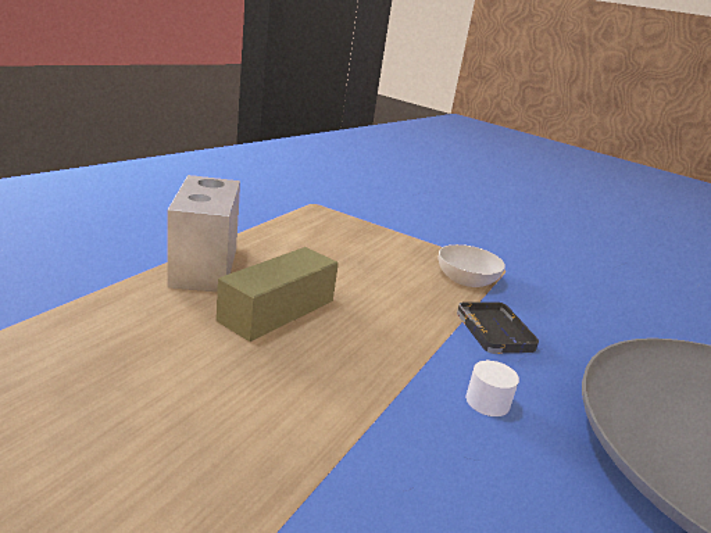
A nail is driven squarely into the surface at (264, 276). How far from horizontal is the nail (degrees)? 90
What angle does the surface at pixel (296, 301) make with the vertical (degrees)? 0
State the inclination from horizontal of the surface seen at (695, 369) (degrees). 27
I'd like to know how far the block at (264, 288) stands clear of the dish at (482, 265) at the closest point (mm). 141
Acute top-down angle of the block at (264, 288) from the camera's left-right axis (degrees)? 53
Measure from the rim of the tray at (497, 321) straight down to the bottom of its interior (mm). 8
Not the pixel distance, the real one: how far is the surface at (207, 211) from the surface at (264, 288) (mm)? 96
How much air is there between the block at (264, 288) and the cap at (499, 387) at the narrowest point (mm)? 162
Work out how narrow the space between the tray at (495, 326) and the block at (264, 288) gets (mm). 125
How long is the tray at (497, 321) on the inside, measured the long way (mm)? 71
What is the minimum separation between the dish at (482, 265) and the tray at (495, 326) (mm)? 37
